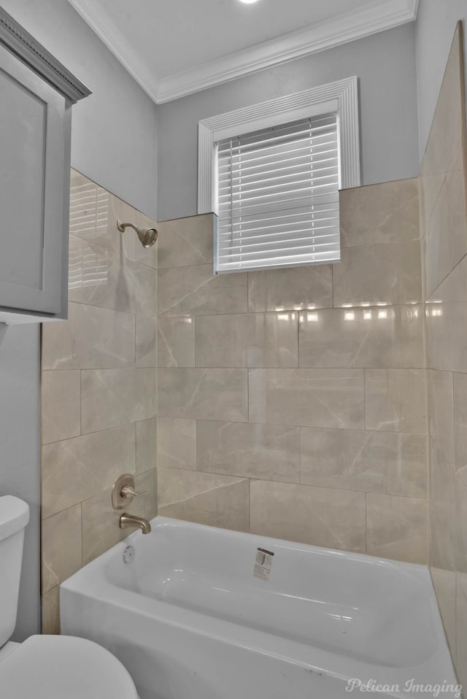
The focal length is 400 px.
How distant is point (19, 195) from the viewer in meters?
1.08

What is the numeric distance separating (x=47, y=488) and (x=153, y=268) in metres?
1.25

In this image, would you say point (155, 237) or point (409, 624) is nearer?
point (409, 624)

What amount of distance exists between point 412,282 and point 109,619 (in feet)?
5.90

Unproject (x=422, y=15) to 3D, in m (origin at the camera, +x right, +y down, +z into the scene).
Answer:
(0.77, -1.35, 1.60)

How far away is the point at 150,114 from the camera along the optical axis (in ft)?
7.38

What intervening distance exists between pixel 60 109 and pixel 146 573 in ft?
6.44

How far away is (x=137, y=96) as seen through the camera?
2.12 meters

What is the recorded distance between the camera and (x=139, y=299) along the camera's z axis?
2.10 metres

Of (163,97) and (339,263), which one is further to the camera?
(163,97)

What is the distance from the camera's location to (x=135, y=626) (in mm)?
1354

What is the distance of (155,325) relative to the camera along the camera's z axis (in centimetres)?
223

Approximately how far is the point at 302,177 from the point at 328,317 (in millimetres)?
737

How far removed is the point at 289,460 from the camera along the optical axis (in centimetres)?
195

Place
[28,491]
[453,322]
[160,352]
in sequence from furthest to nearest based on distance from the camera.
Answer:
1. [160,352]
2. [28,491]
3. [453,322]

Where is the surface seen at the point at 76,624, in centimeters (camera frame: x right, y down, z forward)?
(-59, 103, 149)

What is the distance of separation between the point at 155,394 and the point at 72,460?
2.18 ft

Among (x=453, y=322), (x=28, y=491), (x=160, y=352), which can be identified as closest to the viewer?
(x=453, y=322)

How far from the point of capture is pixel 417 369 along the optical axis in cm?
174

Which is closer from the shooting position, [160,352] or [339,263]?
[339,263]

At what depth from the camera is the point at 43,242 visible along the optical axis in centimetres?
115

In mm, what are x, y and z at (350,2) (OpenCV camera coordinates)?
(529, -1568, 1786)

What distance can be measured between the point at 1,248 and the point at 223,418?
52.9 inches
